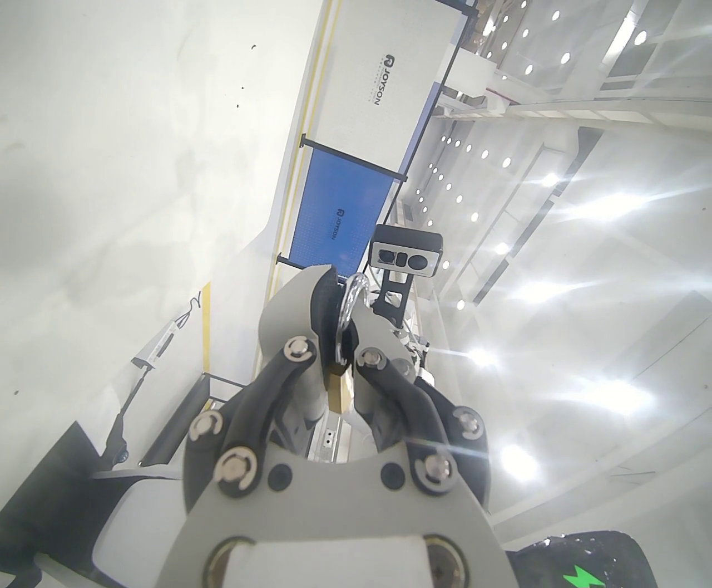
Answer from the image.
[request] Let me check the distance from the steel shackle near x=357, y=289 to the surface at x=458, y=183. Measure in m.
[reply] 7.54 m.
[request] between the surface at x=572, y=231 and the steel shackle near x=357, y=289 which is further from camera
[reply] The surface at x=572, y=231.
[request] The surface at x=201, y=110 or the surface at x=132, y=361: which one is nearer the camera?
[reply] The surface at x=201, y=110.
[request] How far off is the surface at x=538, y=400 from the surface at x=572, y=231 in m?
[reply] 2.62 m.
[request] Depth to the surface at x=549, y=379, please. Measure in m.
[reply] 3.85 m.
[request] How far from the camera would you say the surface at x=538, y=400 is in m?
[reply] 3.94 m.
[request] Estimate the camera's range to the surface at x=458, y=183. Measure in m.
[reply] 6.56 m.
